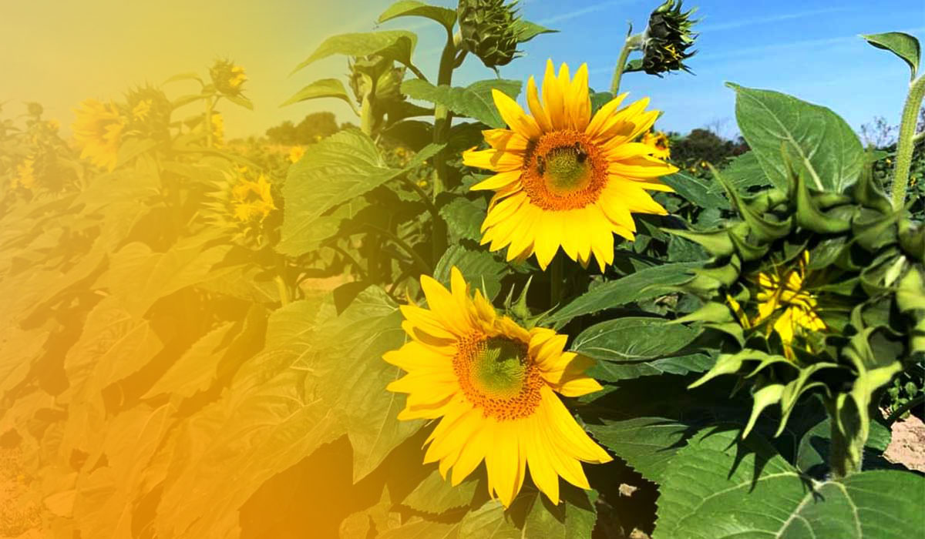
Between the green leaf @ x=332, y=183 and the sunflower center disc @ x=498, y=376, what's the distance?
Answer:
roughly 11.3 inches
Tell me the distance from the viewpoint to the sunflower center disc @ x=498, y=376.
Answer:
roughly 31.5 inches
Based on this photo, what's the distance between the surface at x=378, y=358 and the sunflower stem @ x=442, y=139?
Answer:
roughly 10.1 inches
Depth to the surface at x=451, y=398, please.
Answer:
roughly 32.3 inches
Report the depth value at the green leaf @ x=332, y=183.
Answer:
roughly 37.6 inches
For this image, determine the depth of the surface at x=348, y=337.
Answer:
roughly 37.0 inches
